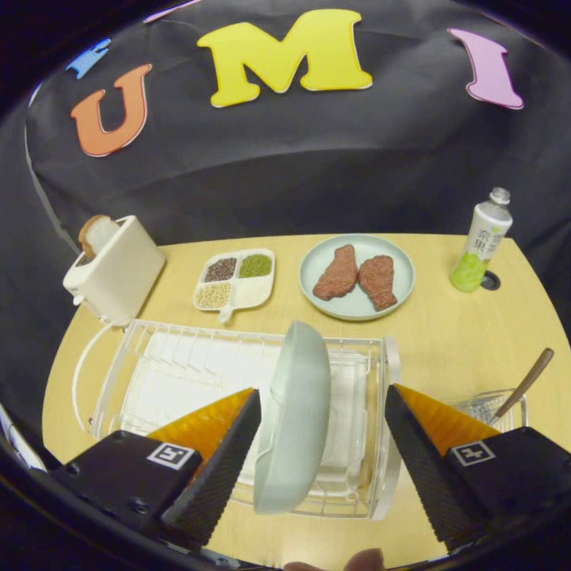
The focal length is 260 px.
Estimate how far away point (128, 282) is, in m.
0.39
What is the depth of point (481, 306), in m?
0.39
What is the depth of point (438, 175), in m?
0.50
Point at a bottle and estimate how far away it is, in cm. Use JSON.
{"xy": [491, 216], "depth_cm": 28.6}
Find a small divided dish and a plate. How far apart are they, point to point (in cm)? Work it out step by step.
Small divided dish: pixel (233, 292), depth: about 45.2 cm
Plate: pixel (350, 308), depth: about 41.1 cm
Difference across the image: about 21.1 cm
Depth difference = 45.2 - 41.1 = 4.1 cm
Straight-line distance = sqrt(difference across the image^2 + depth difference^2) = sqrt(21.1^2 + 4.1^2) = 21.5 cm
